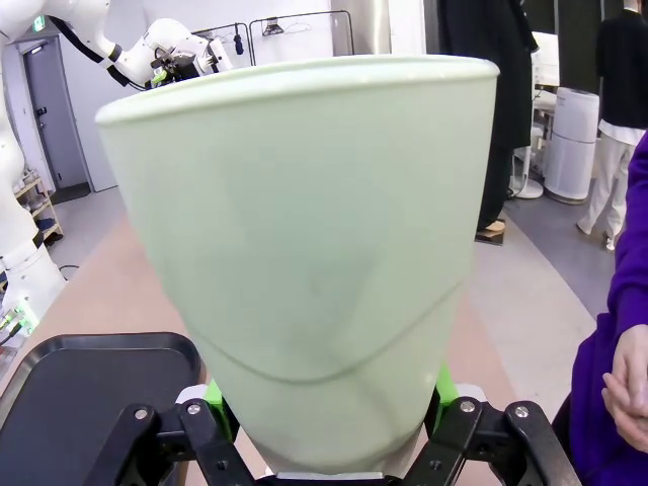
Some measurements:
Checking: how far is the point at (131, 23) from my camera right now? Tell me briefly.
I'd say 2.94m.
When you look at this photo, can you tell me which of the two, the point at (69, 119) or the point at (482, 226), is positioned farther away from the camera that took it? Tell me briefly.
Farther: the point at (69, 119)
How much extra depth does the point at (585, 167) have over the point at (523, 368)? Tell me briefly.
Close to 0.94m.
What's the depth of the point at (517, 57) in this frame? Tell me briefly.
About 1.44m.
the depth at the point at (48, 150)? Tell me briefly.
Roughly 3.70m from the viewpoint.
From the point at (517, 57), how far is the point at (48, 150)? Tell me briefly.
Straight line: 5.16m.
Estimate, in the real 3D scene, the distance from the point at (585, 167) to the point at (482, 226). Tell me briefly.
It comes to 1.09m.
